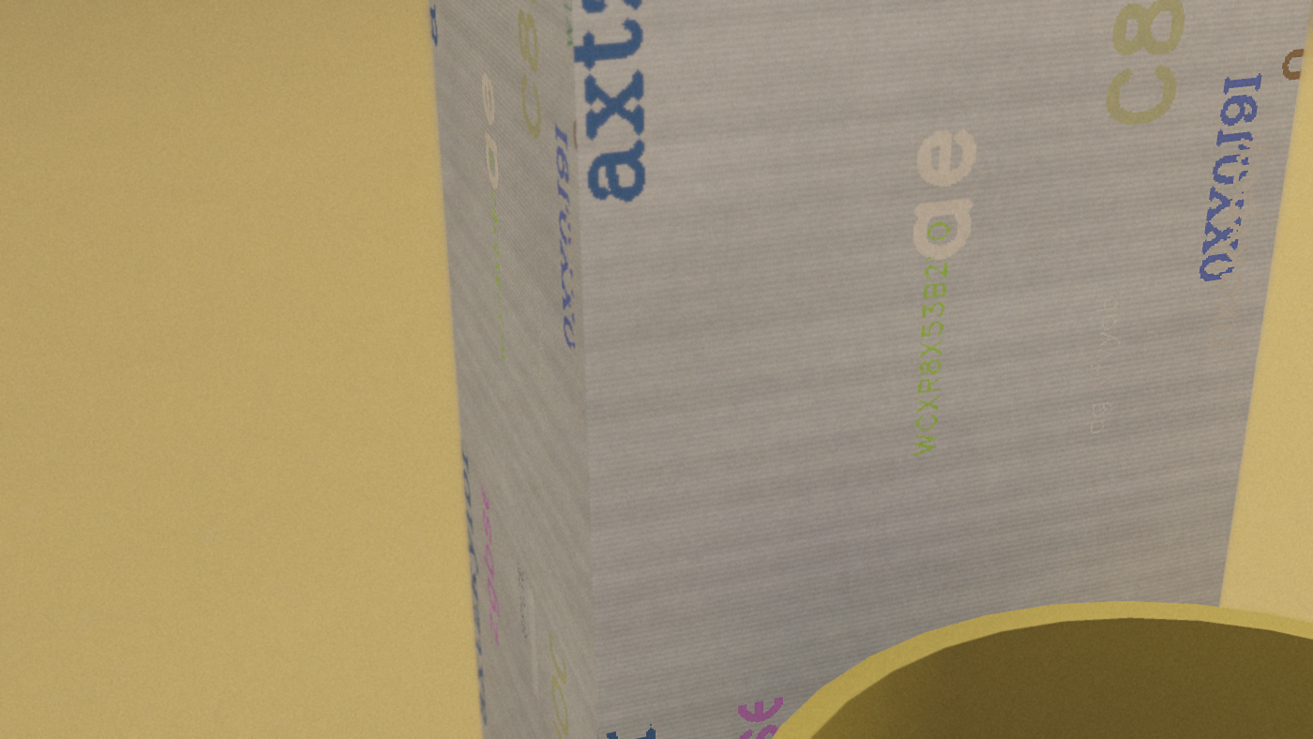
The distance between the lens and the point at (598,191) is 143 mm.
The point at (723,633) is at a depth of 167 mm.
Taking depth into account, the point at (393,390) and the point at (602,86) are 325 mm apart.
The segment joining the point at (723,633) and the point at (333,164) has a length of 530 mm.
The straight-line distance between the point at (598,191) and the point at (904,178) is 31 mm.
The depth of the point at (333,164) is 665 mm.
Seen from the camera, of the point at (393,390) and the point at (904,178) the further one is the point at (393,390).
